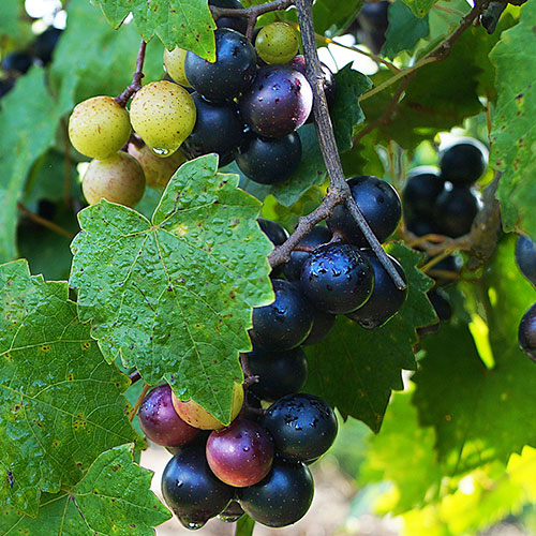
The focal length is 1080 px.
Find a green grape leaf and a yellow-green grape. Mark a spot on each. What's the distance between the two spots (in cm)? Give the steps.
Green grape leaf: at (176, 283), depth: about 32.9 cm
Yellow-green grape: at (163, 116), depth: about 35.9 cm
Gap across the image: about 5.6 cm
Depth gap = 35.9 - 32.9 = 3.0 cm
Total distance = sqrt(gap across the image^2 + depth gap^2) = sqrt(5.6^2 + 3.0^2) = 6.4 cm
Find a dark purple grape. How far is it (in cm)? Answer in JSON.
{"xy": [193, 488], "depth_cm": 34.8}
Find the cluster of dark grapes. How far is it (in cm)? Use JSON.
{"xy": [444, 207], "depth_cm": 50.9}
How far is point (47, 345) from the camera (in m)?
0.351
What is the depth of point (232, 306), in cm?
32.2
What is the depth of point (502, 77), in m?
0.332
